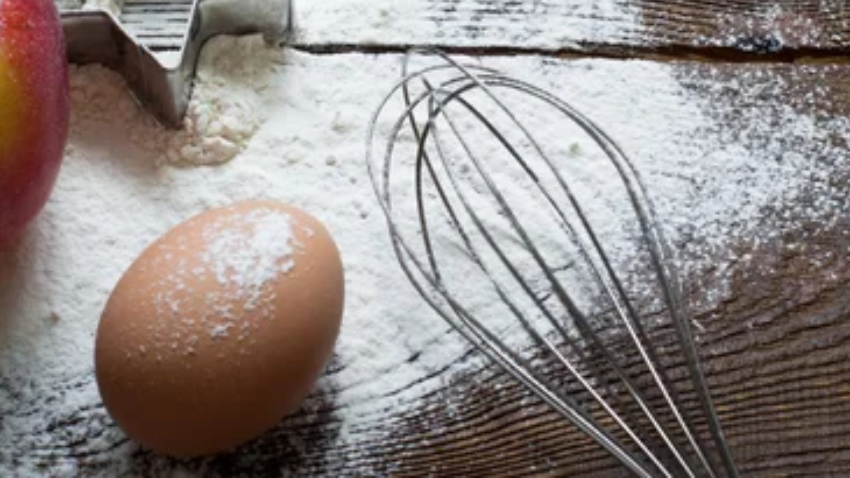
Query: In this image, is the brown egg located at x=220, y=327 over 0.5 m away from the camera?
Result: No.
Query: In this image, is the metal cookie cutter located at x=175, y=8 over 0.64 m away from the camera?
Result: No.
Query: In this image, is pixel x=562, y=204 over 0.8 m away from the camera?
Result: No.
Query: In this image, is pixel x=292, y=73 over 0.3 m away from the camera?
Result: Yes.
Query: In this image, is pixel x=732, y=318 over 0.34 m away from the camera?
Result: Yes.
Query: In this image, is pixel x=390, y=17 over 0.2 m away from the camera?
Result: Yes.
